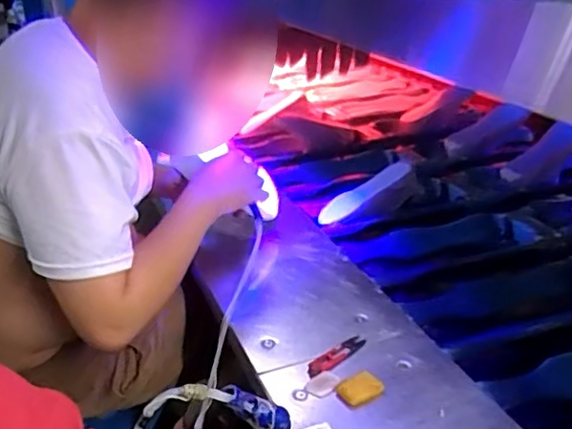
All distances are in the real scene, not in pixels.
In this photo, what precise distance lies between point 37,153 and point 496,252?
2.687 ft

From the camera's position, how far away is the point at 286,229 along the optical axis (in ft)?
3.733

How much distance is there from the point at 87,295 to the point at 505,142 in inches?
50.57

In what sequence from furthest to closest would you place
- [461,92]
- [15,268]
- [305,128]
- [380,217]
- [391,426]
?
[461,92], [305,128], [380,217], [15,268], [391,426]

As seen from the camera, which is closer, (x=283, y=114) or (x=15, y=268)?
(x=15, y=268)

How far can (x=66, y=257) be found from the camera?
69.9 cm

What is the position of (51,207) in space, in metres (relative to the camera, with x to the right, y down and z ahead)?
(-0.278, -0.009, 0.683)

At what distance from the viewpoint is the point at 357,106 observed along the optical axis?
2023 mm

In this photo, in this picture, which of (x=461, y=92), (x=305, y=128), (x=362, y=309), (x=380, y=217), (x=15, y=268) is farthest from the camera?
(x=461, y=92)

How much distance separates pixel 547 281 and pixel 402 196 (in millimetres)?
326

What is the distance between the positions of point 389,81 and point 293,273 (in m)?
1.464

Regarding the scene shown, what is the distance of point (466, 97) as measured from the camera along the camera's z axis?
1936mm

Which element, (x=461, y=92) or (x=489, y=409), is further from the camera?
(x=461, y=92)

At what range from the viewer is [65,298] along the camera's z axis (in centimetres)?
72.1

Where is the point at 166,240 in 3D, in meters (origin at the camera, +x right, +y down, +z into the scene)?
(-0.166, 0.035, 0.819)

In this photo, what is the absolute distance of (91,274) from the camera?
708 mm

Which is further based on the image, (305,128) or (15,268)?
(305,128)

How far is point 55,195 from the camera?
68.0cm

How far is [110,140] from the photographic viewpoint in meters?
0.722

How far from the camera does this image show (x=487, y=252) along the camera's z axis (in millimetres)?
1140

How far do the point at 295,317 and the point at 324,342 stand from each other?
84mm

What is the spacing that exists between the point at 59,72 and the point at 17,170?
0.130 metres

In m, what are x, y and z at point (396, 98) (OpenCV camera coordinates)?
(0.347, -0.367, 2.071)
